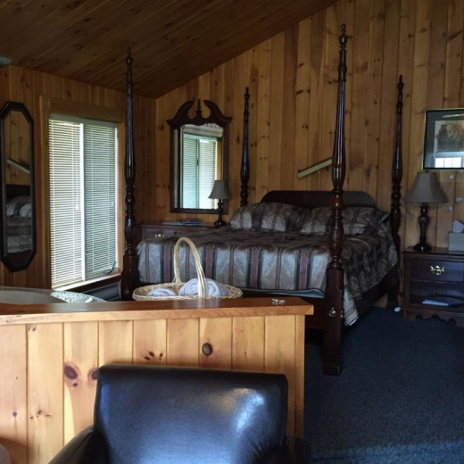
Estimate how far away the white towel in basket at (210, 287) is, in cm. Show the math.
Edge pixels: (178, 290), (229, 292)
True size ≈ 21.8 cm
Size in pixels = √((229 − 178)² + (292 − 290)²) = 51 px
Focal length ≈ 590 px
Distance from the camera = focal length × true size / size in pixels = 590 × 21.8 / 51 = 252.2 cm
